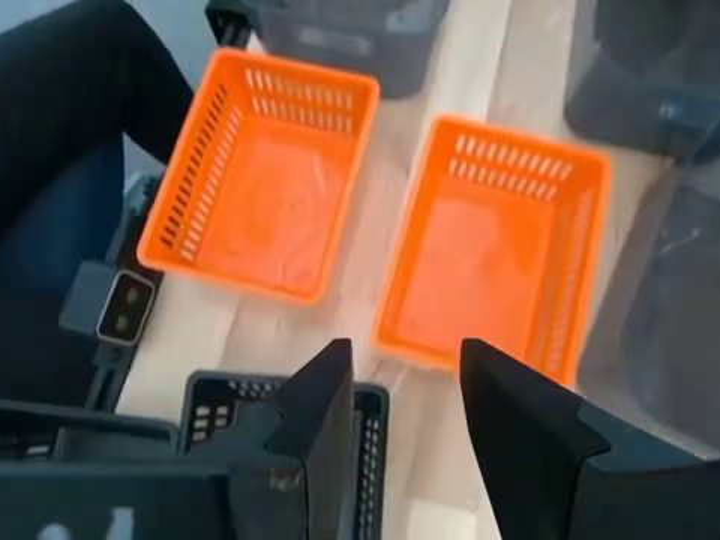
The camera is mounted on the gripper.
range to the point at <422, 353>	28.2 cm.
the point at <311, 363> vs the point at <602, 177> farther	The point at <602, 177>.
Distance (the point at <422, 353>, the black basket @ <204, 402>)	12.8 cm.
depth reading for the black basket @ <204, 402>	28.0 cm.
